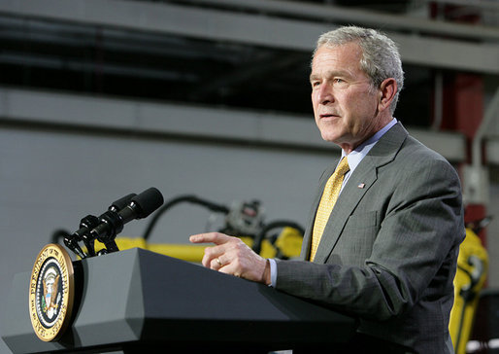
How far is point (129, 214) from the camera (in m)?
4.91
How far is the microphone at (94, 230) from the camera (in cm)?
486.2
